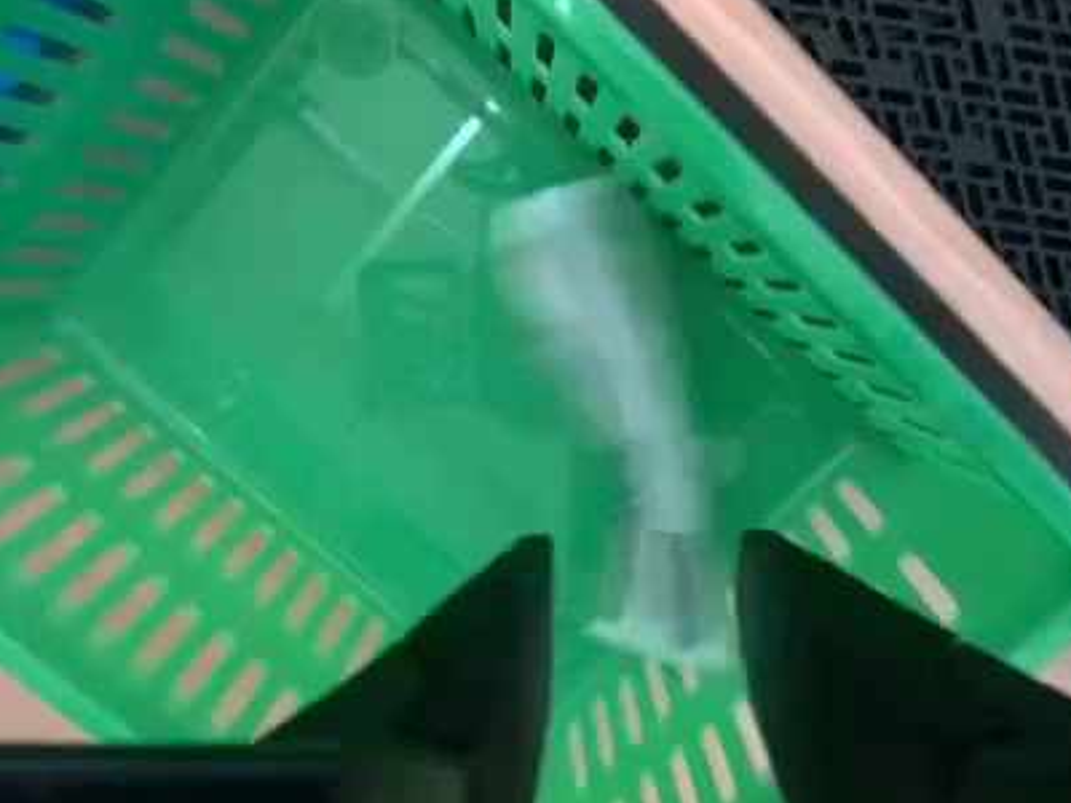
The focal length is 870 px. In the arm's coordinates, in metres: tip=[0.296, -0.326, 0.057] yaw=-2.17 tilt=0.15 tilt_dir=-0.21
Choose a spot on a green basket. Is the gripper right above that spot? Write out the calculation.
Green basket: pixel (46, 509)
Going straight down, the gripper lands at: (629, 461)
Error right in the image ~ -0.090 m
Error up in the image ~ -0.001 m
Image right, in the arm's axes = (cos(yaw), sin(yaw)) = (cos(-2.17), sin(-2.17)) = (-0.564, -0.826)
Image up, in the arm's axes = (-sin(yaw), cos(yaw)) = (0.826, -0.564)
Move = error right * image right + error up * image up = -0.090 * (-0.564, -0.826) + (-0.001) * (0.826, -0.564) = (0.050, 0.075) m
Target = tip + move = (0.296, -0.326) + (0.050, 0.075) = (0.346, -0.251) m
Length of the move = sqrt(0.050**2 + 0.075**2) = 0.090 m
Lined up (within 0.02 m)? 0.090 >= 0.02, so no
